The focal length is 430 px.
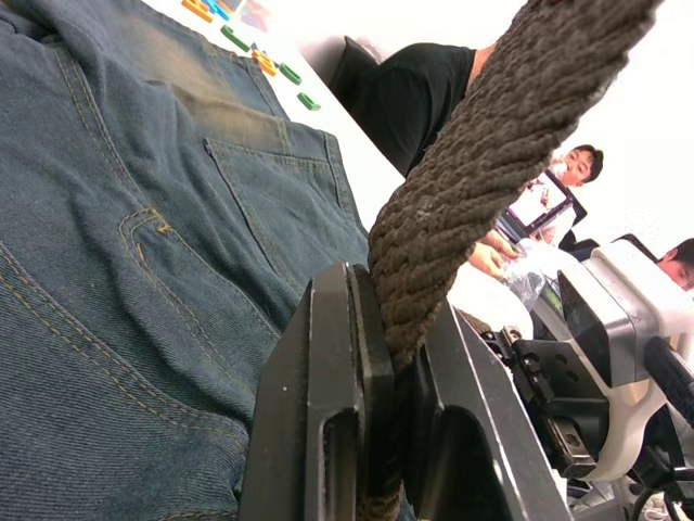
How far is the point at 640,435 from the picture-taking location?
0.193 metres

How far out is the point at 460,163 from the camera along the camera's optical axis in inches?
2.64

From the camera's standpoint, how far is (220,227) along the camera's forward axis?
258 mm

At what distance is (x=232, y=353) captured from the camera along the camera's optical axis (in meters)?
0.204

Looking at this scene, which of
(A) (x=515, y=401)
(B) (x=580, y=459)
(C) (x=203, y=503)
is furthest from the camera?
(B) (x=580, y=459)

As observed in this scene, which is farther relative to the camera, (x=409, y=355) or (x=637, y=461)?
(x=637, y=461)

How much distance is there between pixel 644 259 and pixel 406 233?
15.8 cm

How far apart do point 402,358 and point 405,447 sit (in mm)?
14

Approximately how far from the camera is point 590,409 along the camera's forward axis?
193mm

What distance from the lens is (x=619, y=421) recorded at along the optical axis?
193 mm

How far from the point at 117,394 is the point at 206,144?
211mm

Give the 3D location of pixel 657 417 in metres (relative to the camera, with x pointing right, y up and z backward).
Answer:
(0.155, -0.078, -0.202)

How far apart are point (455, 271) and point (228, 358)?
16.2 centimetres

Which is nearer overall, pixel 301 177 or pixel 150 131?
pixel 150 131

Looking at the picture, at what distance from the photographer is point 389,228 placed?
2.90 inches

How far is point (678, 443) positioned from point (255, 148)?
13.57 inches

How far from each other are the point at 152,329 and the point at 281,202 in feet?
0.630

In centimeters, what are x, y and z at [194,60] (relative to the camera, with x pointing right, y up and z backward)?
(-14.6, 19.6, -41.7)

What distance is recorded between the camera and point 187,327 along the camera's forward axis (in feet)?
0.629

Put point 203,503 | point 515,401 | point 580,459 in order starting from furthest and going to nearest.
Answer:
point 580,459 → point 203,503 → point 515,401

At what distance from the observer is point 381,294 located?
7.1cm

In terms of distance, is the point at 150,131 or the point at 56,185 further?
the point at 150,131

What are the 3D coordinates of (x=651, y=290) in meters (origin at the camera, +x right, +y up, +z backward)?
(0.121, -0.013, -0.161)
